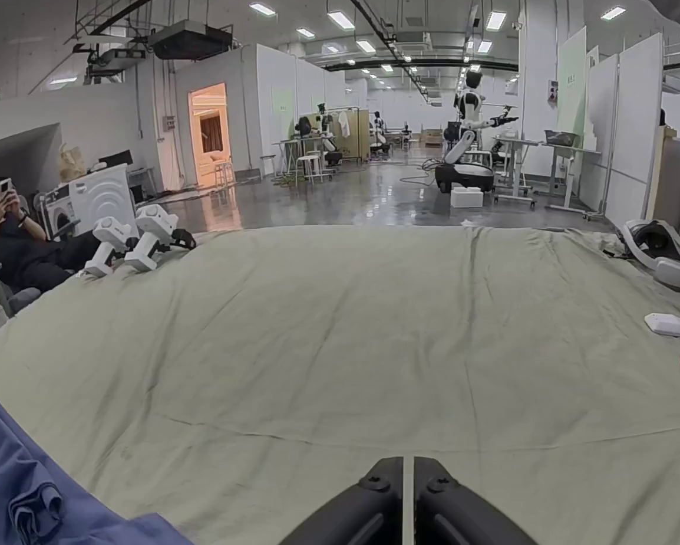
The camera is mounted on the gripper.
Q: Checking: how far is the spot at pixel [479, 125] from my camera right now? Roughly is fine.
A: 3.4 metres
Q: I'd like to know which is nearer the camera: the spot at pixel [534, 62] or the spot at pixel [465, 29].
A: The spot at pixel [534, 62]
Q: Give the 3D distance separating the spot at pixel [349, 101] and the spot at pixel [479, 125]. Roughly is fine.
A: 3.9 metres
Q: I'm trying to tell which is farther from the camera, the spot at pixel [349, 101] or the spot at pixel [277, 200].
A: The spot at pixel [349, 101]
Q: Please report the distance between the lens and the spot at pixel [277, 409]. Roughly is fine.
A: 0.3 metres
